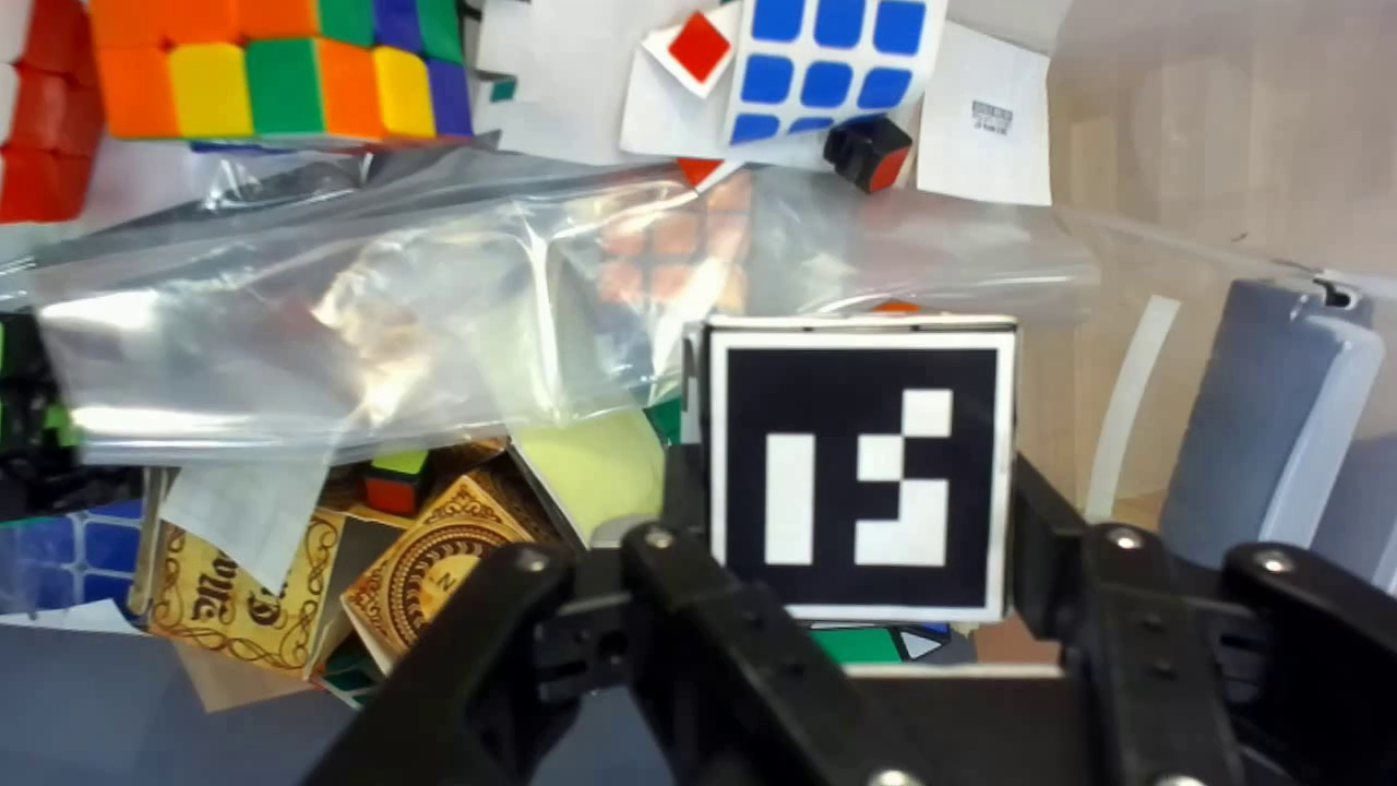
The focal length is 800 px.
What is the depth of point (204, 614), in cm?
26.1
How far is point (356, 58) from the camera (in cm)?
16.5
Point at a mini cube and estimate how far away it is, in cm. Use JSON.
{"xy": [400, 478], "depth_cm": 25.8}
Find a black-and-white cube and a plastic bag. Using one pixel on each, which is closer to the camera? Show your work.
Black-and-white cube: pixel (856, 405), depth ≈ 14.2 cm
Plastic bag: pixel (463, 304), depth ≈ 25.7 cm
Compare the depths: 14.2 < 25.7
Closer to the camera: black-and-white cube
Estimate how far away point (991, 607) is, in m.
0.147
